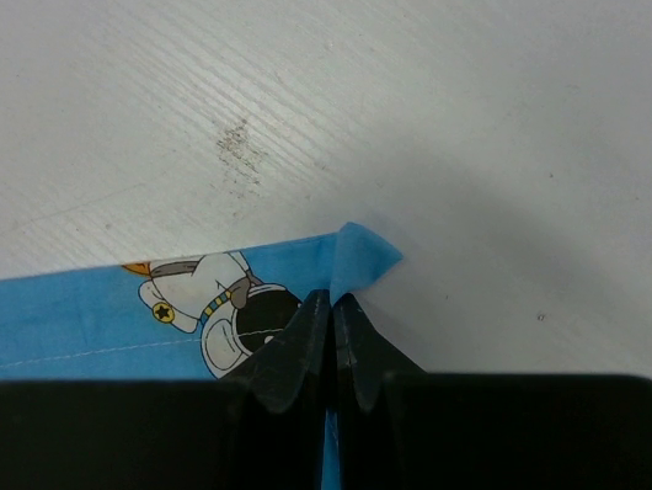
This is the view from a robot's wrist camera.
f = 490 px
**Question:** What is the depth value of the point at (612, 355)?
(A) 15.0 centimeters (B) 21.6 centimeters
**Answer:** A

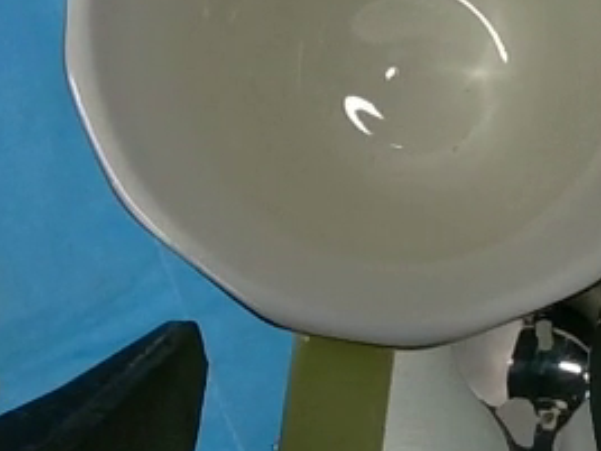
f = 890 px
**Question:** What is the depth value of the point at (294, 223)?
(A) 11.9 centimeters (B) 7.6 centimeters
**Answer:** A

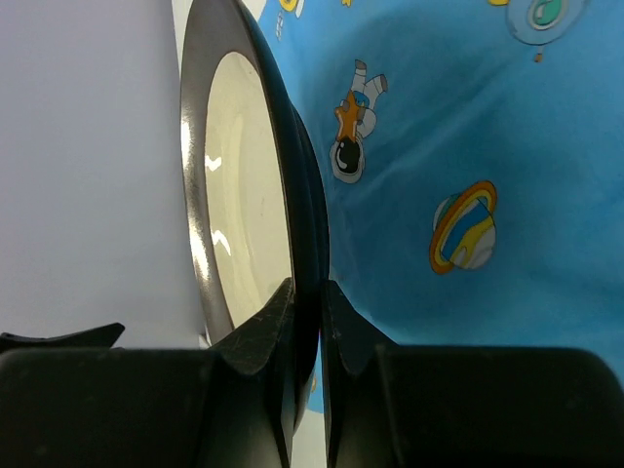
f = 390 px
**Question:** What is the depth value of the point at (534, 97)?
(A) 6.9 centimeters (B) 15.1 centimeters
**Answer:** B

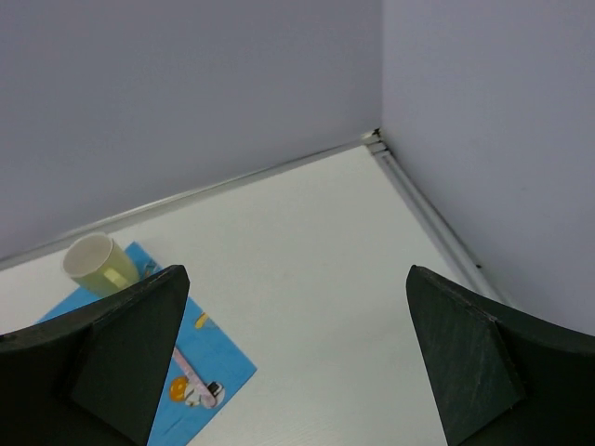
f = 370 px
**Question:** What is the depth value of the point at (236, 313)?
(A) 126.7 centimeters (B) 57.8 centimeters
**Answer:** B

